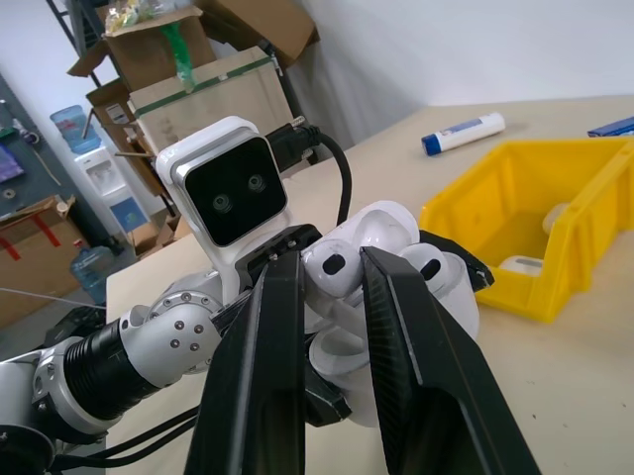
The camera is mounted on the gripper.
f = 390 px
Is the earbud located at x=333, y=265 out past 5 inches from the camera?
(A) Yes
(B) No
(B) No

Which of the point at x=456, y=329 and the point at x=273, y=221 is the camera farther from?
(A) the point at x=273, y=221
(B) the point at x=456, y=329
(A) the point at x=273, y=221

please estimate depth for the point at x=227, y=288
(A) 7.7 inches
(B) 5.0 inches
(A) 7.7 inches

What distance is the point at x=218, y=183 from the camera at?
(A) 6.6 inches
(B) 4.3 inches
(A) 6.6 inches

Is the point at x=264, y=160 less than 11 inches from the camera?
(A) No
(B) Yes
(B) Yes

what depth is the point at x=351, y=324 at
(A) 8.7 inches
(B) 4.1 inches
(B) 4.1 inches

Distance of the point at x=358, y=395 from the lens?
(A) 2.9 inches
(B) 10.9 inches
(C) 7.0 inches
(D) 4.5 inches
(D) 4.5 inches

